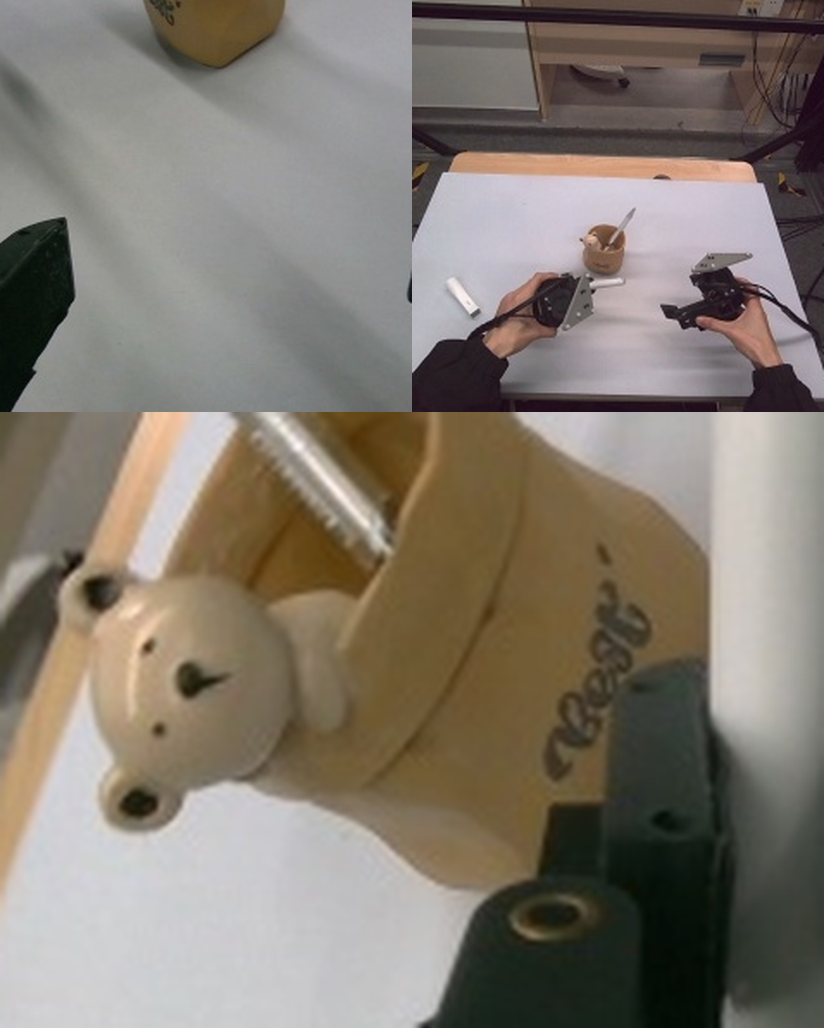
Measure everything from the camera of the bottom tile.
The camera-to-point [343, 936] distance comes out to 263 mm.
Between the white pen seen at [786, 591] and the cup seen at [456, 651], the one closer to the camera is the white pen.
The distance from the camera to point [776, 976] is 89 mm.
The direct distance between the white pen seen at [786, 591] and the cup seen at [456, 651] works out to 84 mm.
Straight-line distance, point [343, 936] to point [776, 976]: 182 mm.
